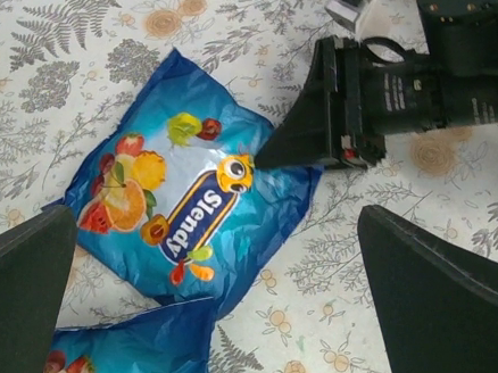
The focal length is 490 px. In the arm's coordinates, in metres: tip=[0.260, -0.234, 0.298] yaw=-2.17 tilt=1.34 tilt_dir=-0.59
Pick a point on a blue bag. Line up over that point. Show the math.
Blue bag: at (189, 220)
Where the gripper would land: (230, 328)
Error right in the image ≈ -0.034 m
Error up in the image ≈ 0.081 m
Image right, in the arm's axes = (cos(yaw), sin(yaw)) = (cos(-2.17), sin(-2.17)) = (-0.564, -0.826)
Image up, in the arm's axes = (-sin(yaw), cos(yaw)) = (0.826, -0.564)
Move = error right × image right + error up × image up = -0.034 × (-0.564, -0.826) + 0.081 × (0.826, -0.564) = (0.086, -0.018) m
New position = tip + move = (0.260, -0.234) + (0.086, -0.018) = (0.346, -0.252) m
Distance to move = √(0.086² + (-0.018)²) = 0.088 m
Already lined up (within 0.02 m)? 0.088 ≥ 0.02, so no
